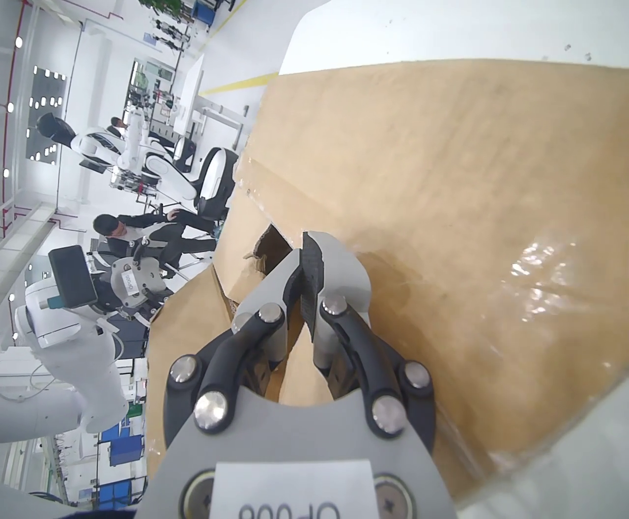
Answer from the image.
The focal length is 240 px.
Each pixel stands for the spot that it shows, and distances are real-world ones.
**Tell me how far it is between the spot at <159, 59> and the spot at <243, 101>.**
The estimated distance from the spot at <243, 101> to the spot at <159, 59> is 464 cm.

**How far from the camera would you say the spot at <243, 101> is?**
The spot at <243, 101> is at a depth of 259 cm.

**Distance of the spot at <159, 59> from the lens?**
Relative to the camera, the spot at <159, 59> sits at a depth of 519 cm.

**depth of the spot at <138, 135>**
The range from the camera to the spot at <138, 135> is 164 cm.

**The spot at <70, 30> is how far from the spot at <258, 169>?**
The spot at <258, 169> and the spot at <70, 30> sit about 776 cm from each other.

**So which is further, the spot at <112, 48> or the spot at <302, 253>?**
Between the spot at <112, 48> and the spot at <302, 253>, the object deeper in the scene is the spot at <112, 48>.

